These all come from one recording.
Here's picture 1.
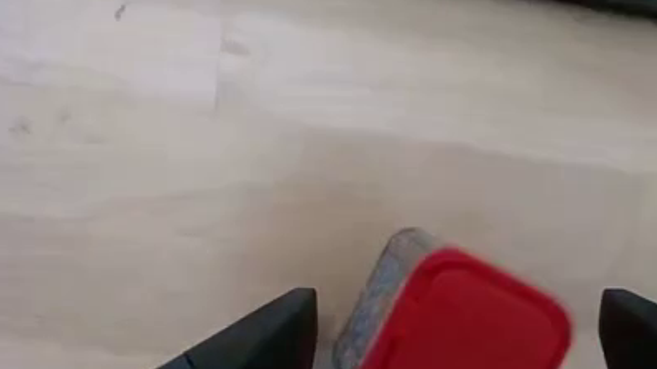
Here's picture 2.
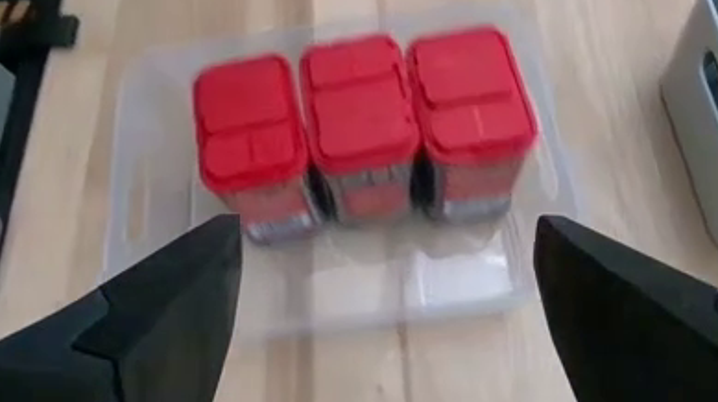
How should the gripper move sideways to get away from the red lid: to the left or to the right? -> Right.
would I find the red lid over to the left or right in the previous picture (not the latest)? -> Right.
